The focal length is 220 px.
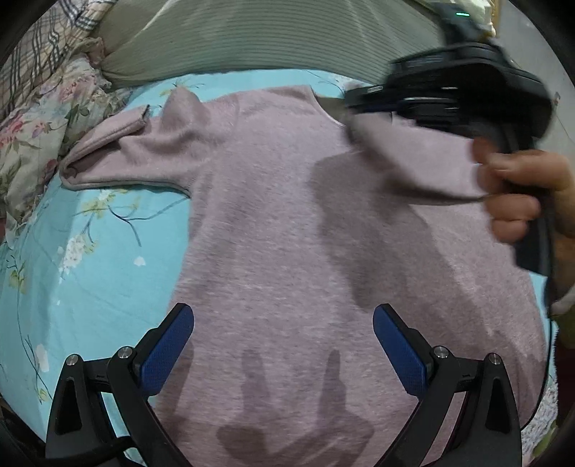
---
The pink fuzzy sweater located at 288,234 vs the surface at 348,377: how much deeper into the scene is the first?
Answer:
1.8 in
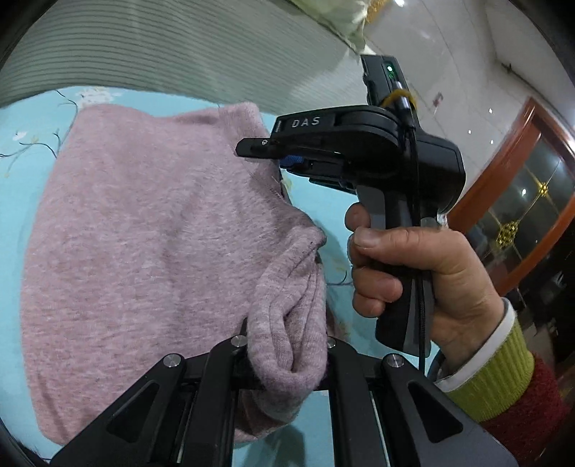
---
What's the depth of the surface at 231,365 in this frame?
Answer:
2.8 in
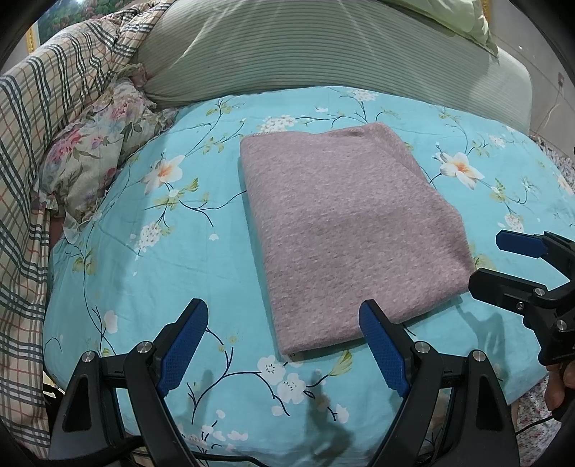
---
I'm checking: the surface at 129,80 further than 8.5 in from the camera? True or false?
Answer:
true
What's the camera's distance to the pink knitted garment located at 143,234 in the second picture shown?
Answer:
5.3 in
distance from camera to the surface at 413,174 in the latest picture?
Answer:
9.6 in
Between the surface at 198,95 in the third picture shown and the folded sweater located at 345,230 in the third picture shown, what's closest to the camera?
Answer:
the folded sweater located at 345,230 in the third picture shown
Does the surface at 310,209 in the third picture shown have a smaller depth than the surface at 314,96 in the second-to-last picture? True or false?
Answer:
true
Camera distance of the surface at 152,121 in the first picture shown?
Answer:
9.7 in
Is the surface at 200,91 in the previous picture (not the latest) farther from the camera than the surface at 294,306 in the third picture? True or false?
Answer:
true
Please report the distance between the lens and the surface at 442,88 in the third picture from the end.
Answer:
3.2 in
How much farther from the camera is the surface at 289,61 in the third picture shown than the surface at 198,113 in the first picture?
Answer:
7.2 in
